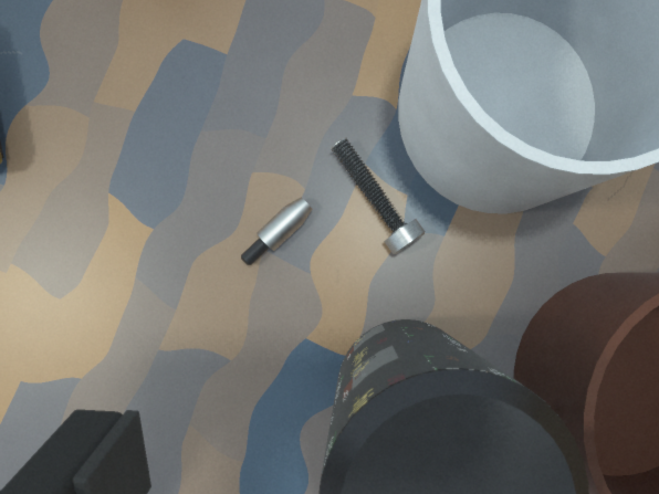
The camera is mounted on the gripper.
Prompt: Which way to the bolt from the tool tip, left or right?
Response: left

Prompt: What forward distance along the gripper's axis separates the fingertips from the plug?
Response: 5.2 inches

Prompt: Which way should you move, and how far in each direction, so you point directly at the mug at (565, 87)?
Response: 2.2 inches to the right, then 2.0 inches up

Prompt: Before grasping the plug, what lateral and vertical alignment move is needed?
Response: 2.1 inches to the left, then 0.1 inches up

